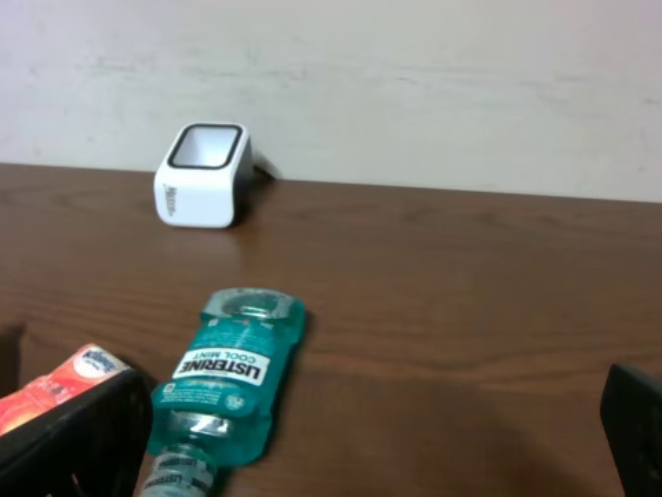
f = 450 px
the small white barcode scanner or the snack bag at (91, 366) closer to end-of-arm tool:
the snack bag
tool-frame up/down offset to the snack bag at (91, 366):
down by 11.4 cm
